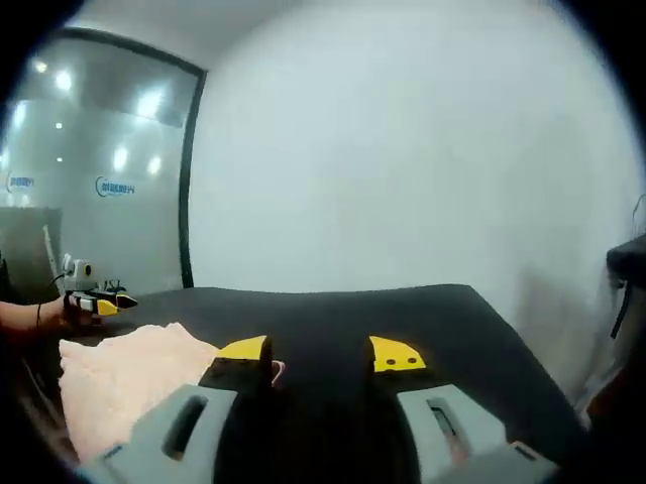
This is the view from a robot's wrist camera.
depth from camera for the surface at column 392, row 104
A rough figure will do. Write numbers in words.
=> fifty-five centimetres
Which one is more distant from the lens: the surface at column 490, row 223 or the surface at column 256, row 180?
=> the surface at column 256, row 180
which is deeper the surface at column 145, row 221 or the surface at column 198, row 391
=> the surface at column 145, row 221
